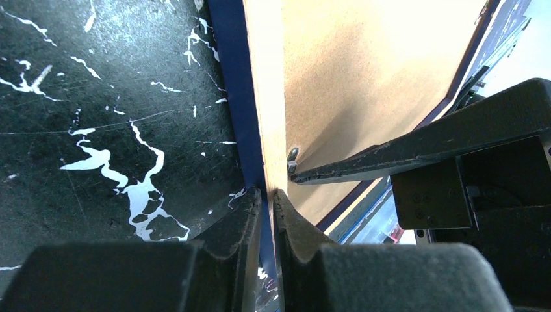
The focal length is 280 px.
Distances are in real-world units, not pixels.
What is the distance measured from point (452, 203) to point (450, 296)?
14.8cm

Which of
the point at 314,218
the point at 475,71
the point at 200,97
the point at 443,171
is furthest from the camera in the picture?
the point at 475,71

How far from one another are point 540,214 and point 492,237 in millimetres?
24

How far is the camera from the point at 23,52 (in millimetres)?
65

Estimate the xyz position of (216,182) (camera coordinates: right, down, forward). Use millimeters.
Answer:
(-27, 12, 139)

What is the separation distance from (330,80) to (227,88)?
0.062 metres

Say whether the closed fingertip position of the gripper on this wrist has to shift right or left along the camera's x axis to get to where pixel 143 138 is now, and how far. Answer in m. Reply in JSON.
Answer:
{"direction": "left", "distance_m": 0.042}

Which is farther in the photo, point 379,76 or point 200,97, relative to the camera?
point 379,76

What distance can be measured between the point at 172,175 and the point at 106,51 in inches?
2.14

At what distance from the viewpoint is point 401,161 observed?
0.144 meters

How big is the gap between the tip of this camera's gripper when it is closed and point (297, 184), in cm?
2.9

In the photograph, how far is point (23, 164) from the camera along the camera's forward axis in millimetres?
76

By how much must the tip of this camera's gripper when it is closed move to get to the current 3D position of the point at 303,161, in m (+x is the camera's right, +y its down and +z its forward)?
(0.022, -0.016, 0.023)

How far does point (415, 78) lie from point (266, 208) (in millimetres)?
182

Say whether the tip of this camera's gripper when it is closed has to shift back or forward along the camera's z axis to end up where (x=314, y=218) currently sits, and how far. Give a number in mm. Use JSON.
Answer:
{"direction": "forward", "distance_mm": 88}

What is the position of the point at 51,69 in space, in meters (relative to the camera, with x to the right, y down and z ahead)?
(-0.055, -0.023, 0.070)

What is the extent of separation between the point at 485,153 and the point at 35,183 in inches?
7.60

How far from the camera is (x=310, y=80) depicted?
13.7cm

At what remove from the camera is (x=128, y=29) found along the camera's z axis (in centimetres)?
7.7

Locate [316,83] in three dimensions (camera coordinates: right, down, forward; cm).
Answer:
(2.3, -3.8, 14.1)

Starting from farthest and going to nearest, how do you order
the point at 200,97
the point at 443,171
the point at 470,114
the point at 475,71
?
the point at 475,71
the point at 443,171
the point at 470,114
the point at 200,97

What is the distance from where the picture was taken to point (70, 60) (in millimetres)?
72

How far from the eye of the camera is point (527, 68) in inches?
25.45

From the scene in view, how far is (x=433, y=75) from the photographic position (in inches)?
10.82

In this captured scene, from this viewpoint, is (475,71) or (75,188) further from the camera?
(475,71)

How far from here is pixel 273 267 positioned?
0.693 ft

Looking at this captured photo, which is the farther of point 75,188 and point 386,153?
point 386,153
